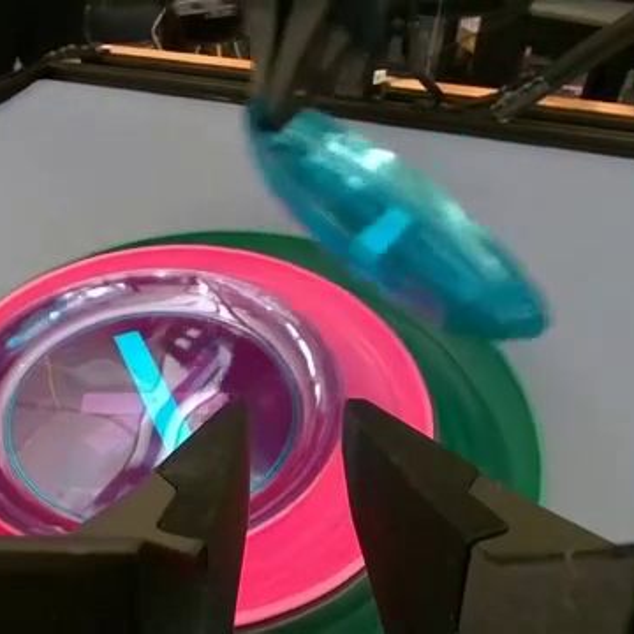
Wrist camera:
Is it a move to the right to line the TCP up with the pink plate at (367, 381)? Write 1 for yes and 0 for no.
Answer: 1
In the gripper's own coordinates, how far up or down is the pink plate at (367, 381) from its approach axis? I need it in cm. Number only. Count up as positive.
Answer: -4.8
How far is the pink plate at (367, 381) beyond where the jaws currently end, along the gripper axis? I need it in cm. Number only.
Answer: 11.8
